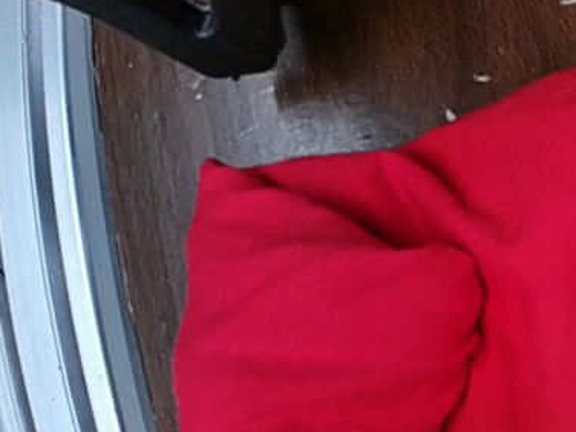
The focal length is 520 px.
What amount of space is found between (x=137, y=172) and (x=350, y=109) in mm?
56

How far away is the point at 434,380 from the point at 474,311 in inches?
0.47

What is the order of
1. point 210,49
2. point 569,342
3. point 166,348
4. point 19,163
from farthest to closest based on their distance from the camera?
point 19,163 > point 166,348 > point 210,49 > point 569,342

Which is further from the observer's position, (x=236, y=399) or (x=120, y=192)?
(x=120, y=192)

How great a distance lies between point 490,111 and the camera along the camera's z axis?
0.083m

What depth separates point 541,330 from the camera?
67mm

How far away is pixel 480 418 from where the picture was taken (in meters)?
0.073

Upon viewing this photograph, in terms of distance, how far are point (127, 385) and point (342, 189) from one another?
0.082m

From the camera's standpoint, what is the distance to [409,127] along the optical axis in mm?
100

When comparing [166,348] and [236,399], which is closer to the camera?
[236,399]

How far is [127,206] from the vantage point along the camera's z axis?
0.129 metres

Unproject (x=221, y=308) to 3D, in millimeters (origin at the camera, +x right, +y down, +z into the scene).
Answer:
(-10, 14, 78)

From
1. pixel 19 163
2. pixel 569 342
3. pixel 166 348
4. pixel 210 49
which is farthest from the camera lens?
pixel 19 163

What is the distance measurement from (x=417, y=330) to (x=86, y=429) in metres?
0.109

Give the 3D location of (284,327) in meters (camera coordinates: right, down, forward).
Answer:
(-0.001, 0.016, 0.073)

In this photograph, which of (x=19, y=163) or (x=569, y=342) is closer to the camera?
(x=569, y=342)

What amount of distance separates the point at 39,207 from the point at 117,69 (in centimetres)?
4.8

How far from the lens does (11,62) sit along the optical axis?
15.2 centimetres

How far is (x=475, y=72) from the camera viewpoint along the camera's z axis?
9.5 centimetres

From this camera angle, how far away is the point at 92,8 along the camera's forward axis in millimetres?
77

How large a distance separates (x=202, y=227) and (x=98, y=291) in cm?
6.1

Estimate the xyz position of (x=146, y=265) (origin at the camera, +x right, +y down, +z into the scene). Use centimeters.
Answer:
(-3.5, 1.2, 12.6)

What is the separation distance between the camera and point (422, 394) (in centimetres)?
7.3
